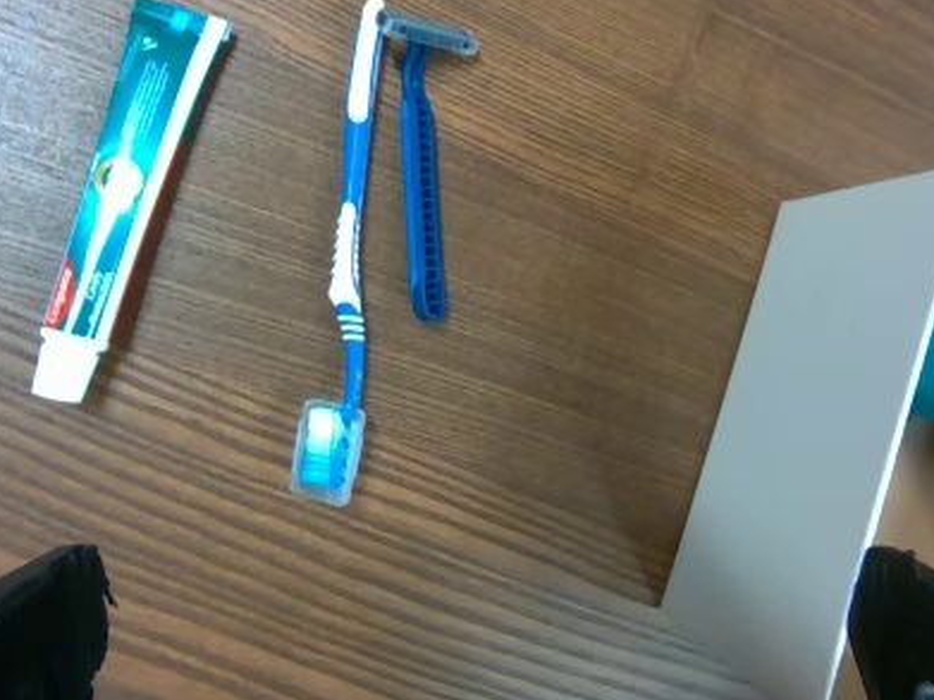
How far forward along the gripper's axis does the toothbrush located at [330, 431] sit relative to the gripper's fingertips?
6.4 inches

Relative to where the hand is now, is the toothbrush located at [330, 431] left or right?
Left

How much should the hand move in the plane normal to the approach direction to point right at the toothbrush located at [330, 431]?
2.2 inches left; 3.6 inches down

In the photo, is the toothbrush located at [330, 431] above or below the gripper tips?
Above

